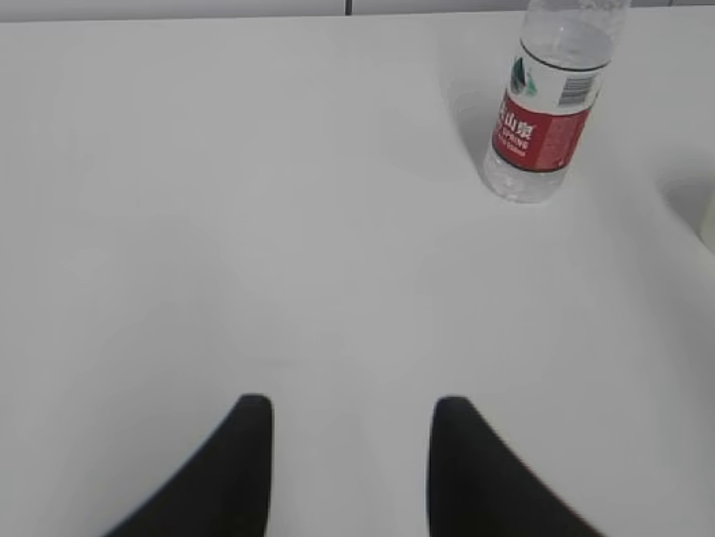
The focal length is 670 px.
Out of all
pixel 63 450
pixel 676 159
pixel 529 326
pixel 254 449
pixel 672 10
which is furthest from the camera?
pixel 672 10

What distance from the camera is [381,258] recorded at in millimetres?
466

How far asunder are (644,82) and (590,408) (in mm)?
375

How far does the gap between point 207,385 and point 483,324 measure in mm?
177

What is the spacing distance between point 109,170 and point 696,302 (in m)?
0.432

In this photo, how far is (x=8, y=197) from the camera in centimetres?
48.4

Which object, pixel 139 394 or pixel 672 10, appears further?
pixel 672 10

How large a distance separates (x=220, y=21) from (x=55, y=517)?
49.9cm

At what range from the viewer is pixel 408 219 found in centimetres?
49.4

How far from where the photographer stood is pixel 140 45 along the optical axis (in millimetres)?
630

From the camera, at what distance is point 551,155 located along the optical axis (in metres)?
0.476

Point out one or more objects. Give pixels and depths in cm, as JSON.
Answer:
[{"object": "bottle", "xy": [551, 97], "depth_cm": 44.1}]

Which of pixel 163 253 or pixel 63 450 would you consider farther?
pixel 163 253

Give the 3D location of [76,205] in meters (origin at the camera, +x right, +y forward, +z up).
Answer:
(-0.204, 0.483, 0.046)

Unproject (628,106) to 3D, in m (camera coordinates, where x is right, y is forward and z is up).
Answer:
(0.244, 0.606, 0.146)

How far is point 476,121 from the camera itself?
579 millimetres

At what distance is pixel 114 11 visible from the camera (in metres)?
0.669

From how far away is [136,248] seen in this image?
1.509ft
